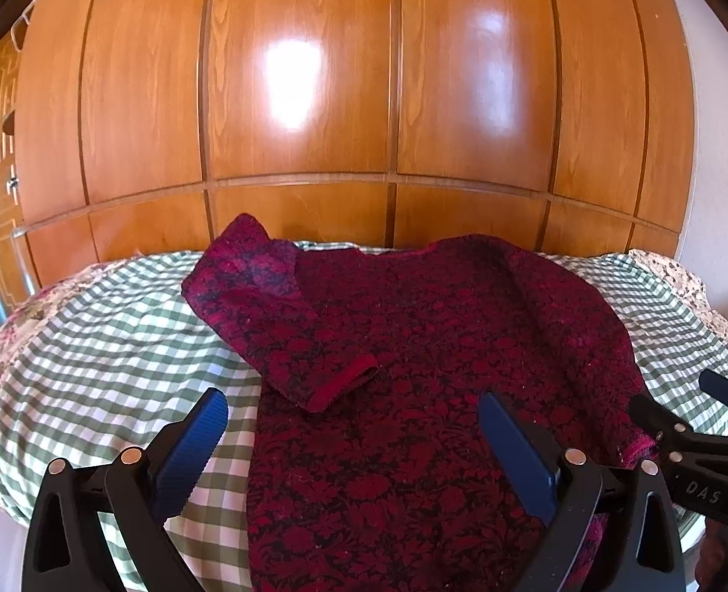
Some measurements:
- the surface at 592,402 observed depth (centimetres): 20
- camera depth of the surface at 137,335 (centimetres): 33
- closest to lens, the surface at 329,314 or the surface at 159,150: surface at 329,314
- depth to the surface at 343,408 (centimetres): 23
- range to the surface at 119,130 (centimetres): 46
